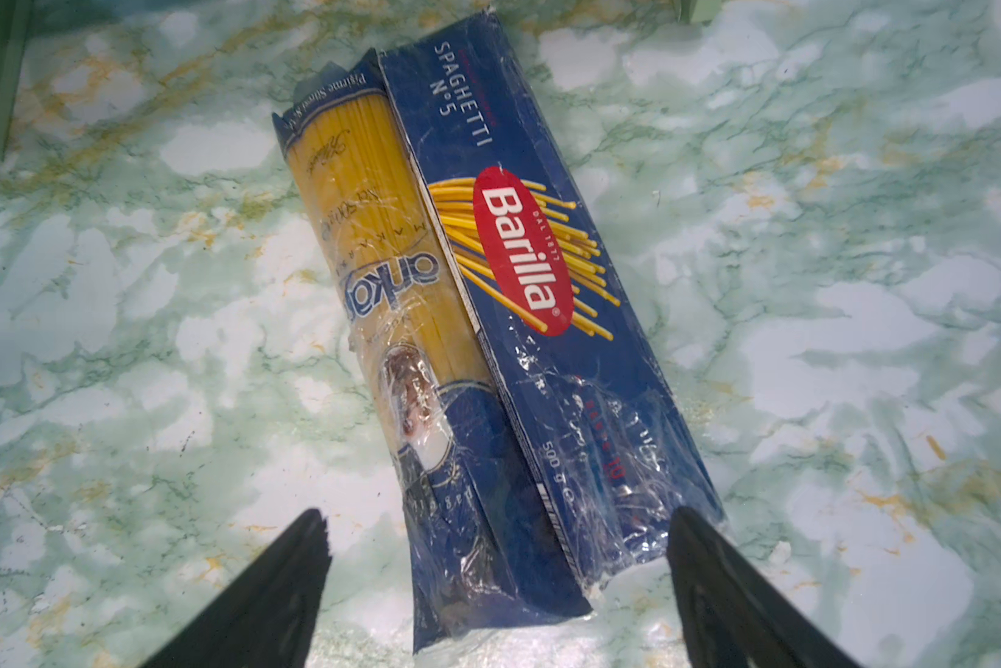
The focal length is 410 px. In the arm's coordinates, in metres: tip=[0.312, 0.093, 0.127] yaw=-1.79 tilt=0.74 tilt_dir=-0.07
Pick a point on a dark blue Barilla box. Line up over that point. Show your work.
Dark blue Barilla box: at (530, 295)
Going straight down, the gripper lands at: (518, 473)
Offset right in the picture ≈ 0.008 m
Offset up in the picture ≈ 0.069 m
Picture right, in the arm's axes = (cos(yaw), sin(yaw)) = (cos(-1.79), sin(-1.79)) = (-0.217, -0.976)
Picture up, in the arm's axes = (-sin(yaw), cos(yaw)) = (0.976, -0.217)
Move = offset right · picture right + offset up · picture up = 0.008 · (-0.217, -0.976) + 0.069 · (0.976, -0.217) = (0.066, -0.023) m
New position = tip + move = (0.312, 0.093) + (0.066, -0.023) = (0.378, 0.070) m
Distance to move = √(0.066² + (-0.023)²) = 0.070 m
Lined up to begin with (within 0.02 m)? 0.070 ≥ 0.02, so no
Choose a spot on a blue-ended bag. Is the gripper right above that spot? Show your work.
Blue-ended bag: at (384, 271)
Going straight down, the gripper lands at: (518, 473)
Offset right in the picture ≈ -0.063 m
Offset up in the picture ≈ 0.087 m
Picture right, in the arm's axes = (cos(yaw), sin(yaw)) = (cos(-1.79), sin(-1.79)) = (-0.217, -0.976)
Picture up, in the arm's axes = (-sin(yaw), cos(yaw)) = (0.976, -0.217)
Move = offset right · picture right + offset up · picture up = -0.063 · (-0.217, -0.976) + 0.087 · (0.976, -0.217) = (0.099, 0.043) m
New position = tip + move = (0.312, 0.093) + (0.099, 0.043) = (0.411, 0.136) m
Distance to move = √(0.099² + 0.043²) = 0.108 m
Lined up (within 0.02 m)? 0.108 ≥ 0.02, so no
